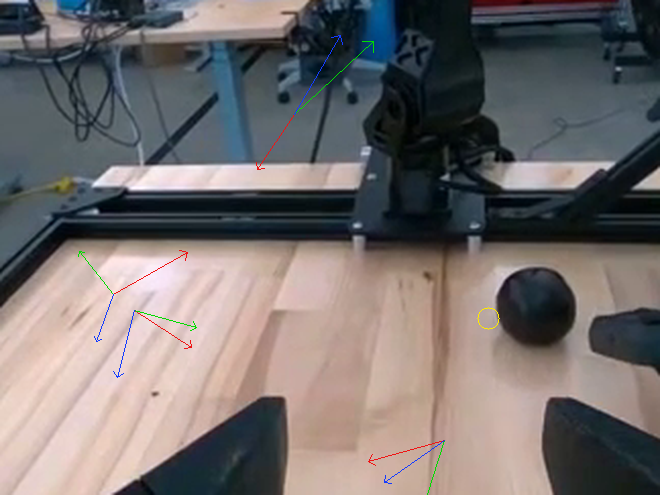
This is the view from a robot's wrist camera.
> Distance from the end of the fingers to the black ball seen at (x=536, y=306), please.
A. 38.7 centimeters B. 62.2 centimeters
A. 38.7 centimeters
